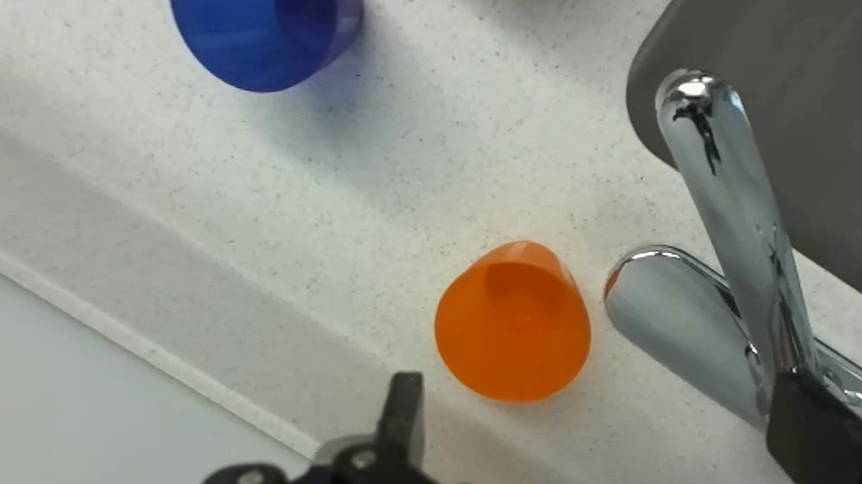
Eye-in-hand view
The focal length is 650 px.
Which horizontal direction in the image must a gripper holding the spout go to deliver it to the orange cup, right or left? Left.
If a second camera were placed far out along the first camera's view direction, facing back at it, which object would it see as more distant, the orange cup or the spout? The spout.
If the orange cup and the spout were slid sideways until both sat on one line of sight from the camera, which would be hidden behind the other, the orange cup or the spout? The orange cup.
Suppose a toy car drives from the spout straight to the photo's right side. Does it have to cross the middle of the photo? No.
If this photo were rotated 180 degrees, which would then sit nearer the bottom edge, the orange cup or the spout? The spout.
